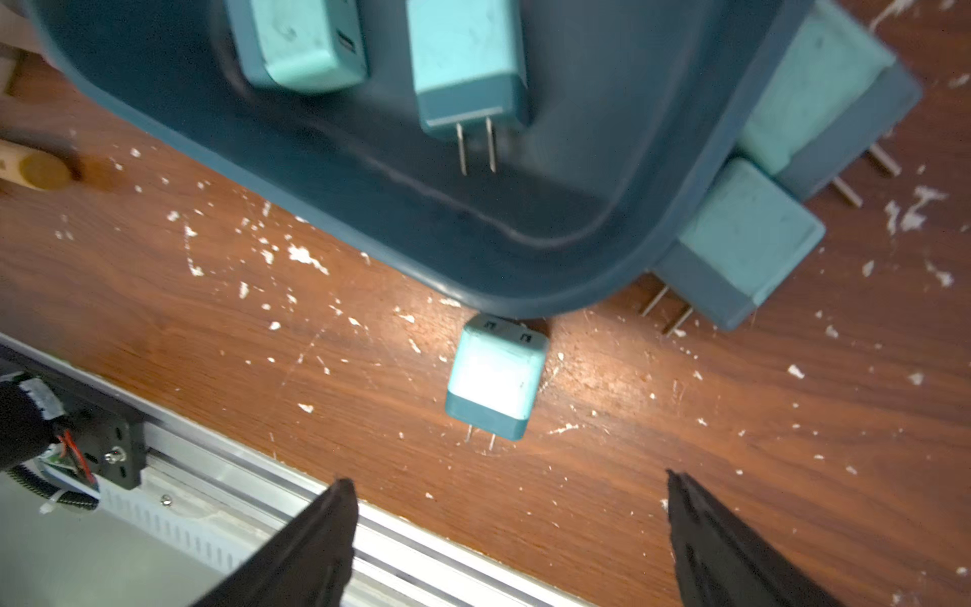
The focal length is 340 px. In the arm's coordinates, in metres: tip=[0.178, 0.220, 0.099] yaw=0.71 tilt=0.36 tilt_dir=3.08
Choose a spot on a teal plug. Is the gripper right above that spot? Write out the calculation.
Teal plug: at (500, 357)
Going straight down, the gripper lands at: (547, 374)
Offset right in the image ≈ -0.018 m
Offset up in the image ≈ 0.018 m
Image right, in the arm's axes = (cos(yaw), sin(yaw)) = (cos(0.71), sin(0.71)) = (0.758, 0.652)
Image up, in the arm's axes = (-sin(yaw), cos(yaw)) = (-0.652, 0.758)
Move = offset right · image right + offset up · image up = -0.018 · (0.758, 0.652) + 0.018 · (-0.652, 0.758) = (-0.025, 0.002) m
New position = tip + move = (0.178, 0.220) + (-0.025, 0.002) = (0.153, 0.222) m
Distance to move = √((-0.025)² + 0.002²) = 0.025 m
Lined up (within 0.02 m)? 0.025 ≥ 0.02, so no
